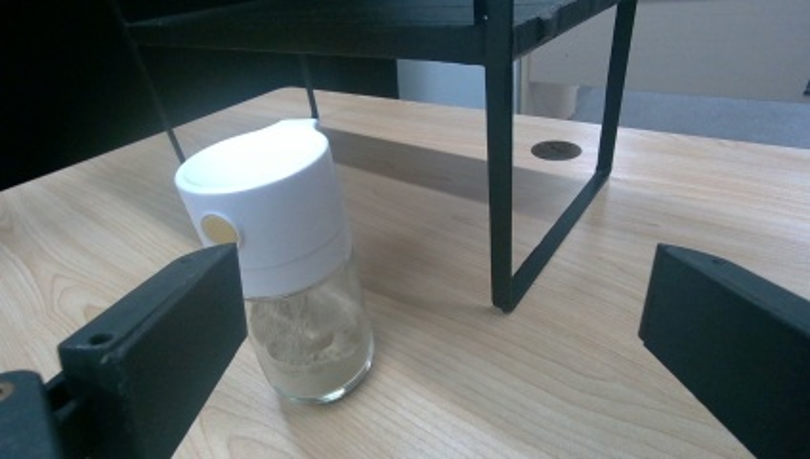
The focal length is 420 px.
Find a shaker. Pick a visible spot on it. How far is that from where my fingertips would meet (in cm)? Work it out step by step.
Where the fingertips would meet: pixel (437, 253), depth ≈ 11.2 cm
Shaker: pixel (287, 266), depth ≈ 17.7 cm
Ahead = object depth − fingertip depth = 17.7 − 11.2 = 6.5 cm
Right of the fingertips ≈ -5.9 cm
Down from the fingertips ≈ 0.9 cm
Total distance = √(ahead² + right² + down²) = √(6.5² + (-5.9)² + 0.9²) = 8.8 cm
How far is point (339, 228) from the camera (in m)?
0.189
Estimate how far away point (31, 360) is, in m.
0.296
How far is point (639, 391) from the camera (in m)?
0.225
